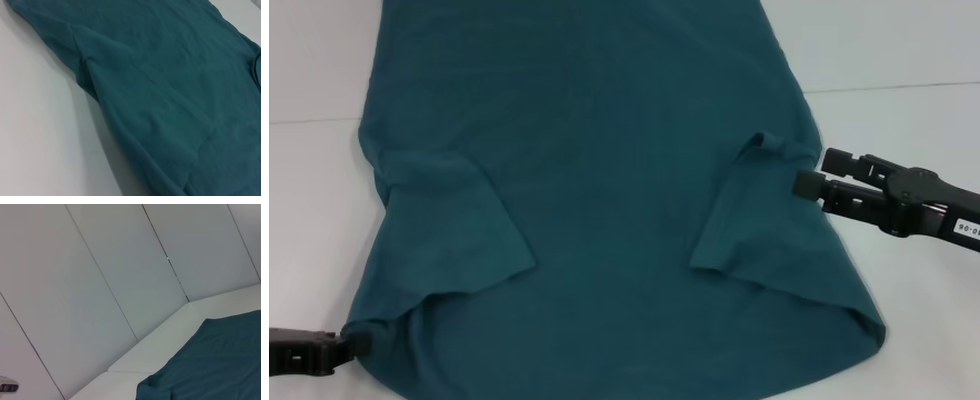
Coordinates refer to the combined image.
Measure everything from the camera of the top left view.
Prompt: how far away is the surface at (110, 157) from the camera in this shot
Response: The camera sees the surface at (110, 157) at a depth of 228 mm.

Prompt: How far from the camera would you say the surface at (126, 109) is?
Response: The surface at (126, 109) is at a depth of 265 mm.

Prompt: How distant is the blue shirt @ (171, 102) from the surface at (204, 91)?
Response: The straight-line distance between the surface at (204, 91) and the blue shirt @ (171, 102) is 77 mm.

Prompt: How far is the surface at (122, 63) from me, looking through this camera?
Response: From the look of it, the surface at (122, 63) is 320 mm from the camera.

